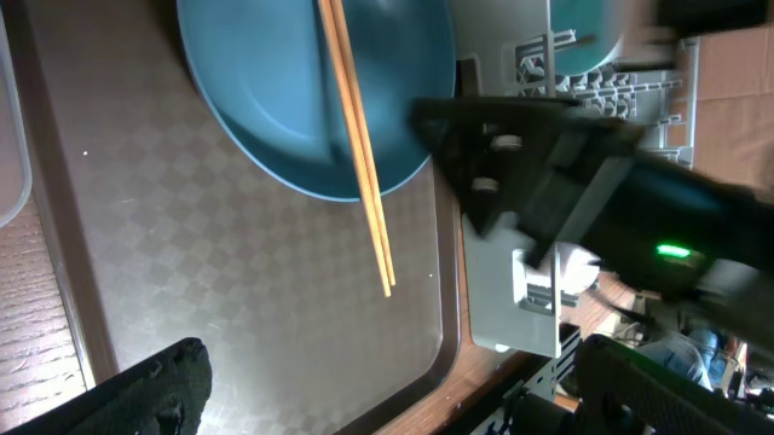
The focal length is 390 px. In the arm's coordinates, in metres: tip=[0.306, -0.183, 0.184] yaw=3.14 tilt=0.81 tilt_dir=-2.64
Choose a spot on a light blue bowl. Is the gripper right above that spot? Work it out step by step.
Light blue bowl: pixel (254, 40)
Going straight down, the gripper lands at: (174, 249)
Error right in the picture ≈ 0.052 m
Error up in the picture ≈ 0.131 m
Picture right, in the arm's axes = (cos(yaw), sin(yaw)) = (cos(3.14), sin(3.14)) = (-1.000, 0.002)
Picture up, in the arm's axes = (-sin(yaw), cos(yaw)) = (-0.002, -1.000)
Move = error right × picture right + error up × picture up = 0.052 × (-1.000, 0.002) + 0.131 × (-0.002, -1.000) = (-0.052, -0.131) m
New position = tip + move = (0.306, -0.183) + (-0.052, -0.131) = (0.254, -0.314) m
Distance to move = √((-0.052)² + (-0.131)²) = 0.141 m
Lined up (within 0.02 m)? 0.141 ≥ 0.02, so no
